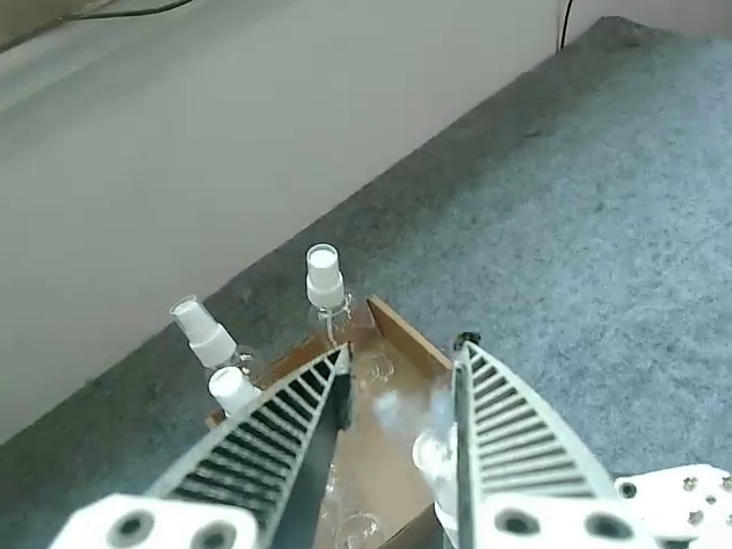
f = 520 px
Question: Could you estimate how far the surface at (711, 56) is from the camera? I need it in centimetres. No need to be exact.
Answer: 56

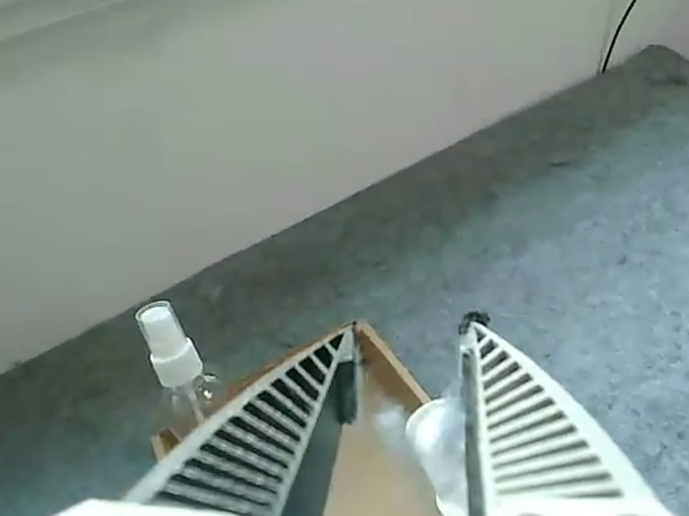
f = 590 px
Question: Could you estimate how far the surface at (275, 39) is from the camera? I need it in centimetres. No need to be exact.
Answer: 44

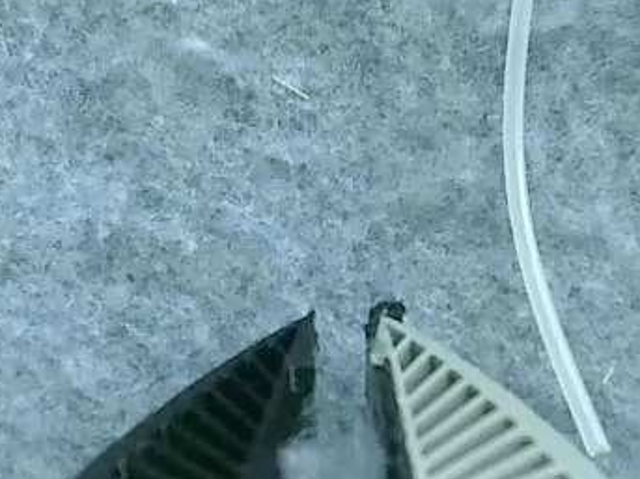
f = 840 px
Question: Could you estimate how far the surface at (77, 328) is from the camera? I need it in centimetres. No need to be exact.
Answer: 14

